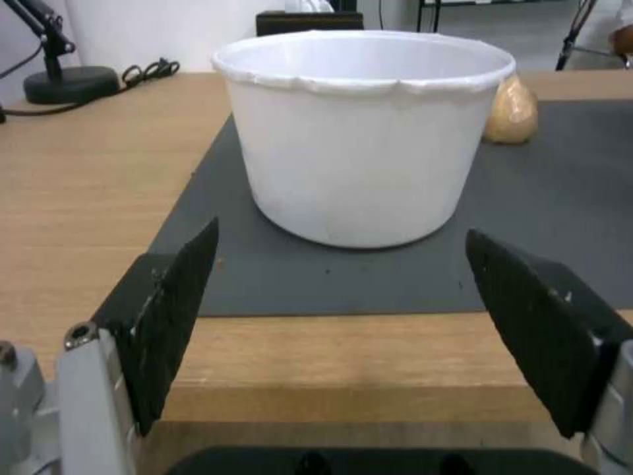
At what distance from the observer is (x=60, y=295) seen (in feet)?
0.70

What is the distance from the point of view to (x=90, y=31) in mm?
716

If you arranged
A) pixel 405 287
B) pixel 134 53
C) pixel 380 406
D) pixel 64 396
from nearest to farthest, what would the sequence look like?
pixel 64 396 < pixel 380 406 < pixel 405 287 < pixel 134 53

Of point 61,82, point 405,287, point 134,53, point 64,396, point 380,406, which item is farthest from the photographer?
point 134,53

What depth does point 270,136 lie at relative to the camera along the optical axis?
209mm

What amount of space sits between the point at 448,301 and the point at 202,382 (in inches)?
5.94

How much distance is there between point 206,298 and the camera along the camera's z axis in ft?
0.68

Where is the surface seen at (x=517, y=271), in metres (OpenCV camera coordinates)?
(0.060, 0.007, 0.094)

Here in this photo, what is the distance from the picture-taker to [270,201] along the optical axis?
0.25 m

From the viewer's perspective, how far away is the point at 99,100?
560 mm

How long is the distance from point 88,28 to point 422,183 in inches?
32.90

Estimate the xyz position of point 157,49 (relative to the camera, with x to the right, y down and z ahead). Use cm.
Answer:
(-36.3, -32.5, 72.9)

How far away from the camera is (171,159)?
374mm

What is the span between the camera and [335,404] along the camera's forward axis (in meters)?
0.17

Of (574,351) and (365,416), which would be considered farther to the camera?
(365,416)

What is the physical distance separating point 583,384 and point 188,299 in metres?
0.11

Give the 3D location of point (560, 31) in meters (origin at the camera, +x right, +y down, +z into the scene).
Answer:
(2.124, -1.346, 2.750)

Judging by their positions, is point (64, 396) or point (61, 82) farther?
point (61, 82)

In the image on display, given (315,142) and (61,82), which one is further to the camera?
(61,82)

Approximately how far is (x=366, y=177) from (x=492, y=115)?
0.26 metres

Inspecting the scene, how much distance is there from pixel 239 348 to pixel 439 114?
0.15 metres

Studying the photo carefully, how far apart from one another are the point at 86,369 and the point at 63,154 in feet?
1.38

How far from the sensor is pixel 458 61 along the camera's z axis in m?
0.30
